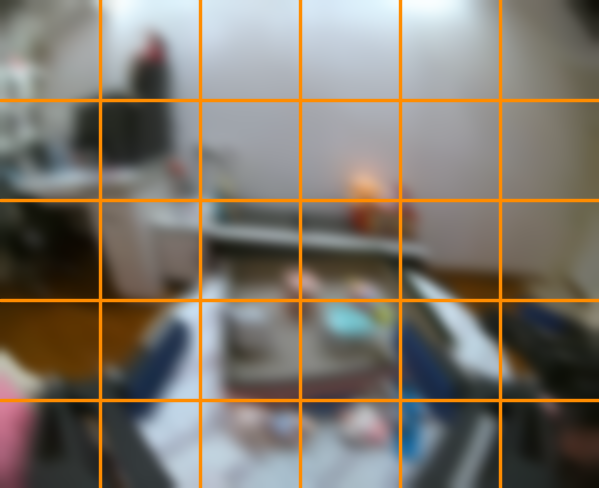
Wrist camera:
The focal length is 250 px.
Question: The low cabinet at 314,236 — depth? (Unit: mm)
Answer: Maybe 1247 mm.

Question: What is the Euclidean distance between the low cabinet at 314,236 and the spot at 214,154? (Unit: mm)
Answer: They're about 746 mm apart.

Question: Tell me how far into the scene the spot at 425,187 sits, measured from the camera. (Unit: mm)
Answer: I'd estimate 1434 mm.

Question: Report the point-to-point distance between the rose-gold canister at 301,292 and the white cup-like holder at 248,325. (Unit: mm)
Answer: Around 90 mm.

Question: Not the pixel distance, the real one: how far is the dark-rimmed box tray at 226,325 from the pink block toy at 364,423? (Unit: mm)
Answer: Approximately 188 mm.

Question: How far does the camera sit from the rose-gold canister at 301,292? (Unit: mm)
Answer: Roughly 327 mm.

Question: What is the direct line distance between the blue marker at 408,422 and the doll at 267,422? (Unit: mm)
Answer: roughly 157 mm

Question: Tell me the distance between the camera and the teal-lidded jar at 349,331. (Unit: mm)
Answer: It's roughly 287 mm from the lens.

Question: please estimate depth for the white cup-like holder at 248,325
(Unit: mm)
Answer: 266 mm from the camera.

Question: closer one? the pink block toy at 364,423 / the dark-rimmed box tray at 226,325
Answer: The pink block toy, by the look of it.

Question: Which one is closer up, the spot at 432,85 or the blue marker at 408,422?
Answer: Should be the blue marker at 408,422.

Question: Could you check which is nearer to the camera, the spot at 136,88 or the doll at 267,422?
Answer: The doll at 267,422 is closer.

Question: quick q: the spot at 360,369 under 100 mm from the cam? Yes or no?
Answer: no

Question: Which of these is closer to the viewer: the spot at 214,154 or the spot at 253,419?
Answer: The spot at 253,419, it seems.

